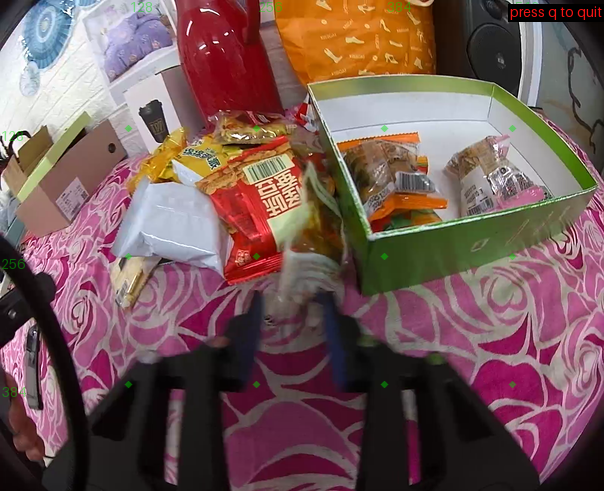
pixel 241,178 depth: 159 millimeters
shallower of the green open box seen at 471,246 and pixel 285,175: the green open box seen at 471,246
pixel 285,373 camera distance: 117 millimeters
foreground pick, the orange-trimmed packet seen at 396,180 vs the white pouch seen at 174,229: the orange-trimmed packet
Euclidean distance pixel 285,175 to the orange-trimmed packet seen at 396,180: 77 millimeters
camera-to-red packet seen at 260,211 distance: 152 millimeters
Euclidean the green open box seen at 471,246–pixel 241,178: 155 millimeters
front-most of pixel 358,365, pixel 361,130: pixel 358,365
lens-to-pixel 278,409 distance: 103 millimeters
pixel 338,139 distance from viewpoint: 250 millimeters
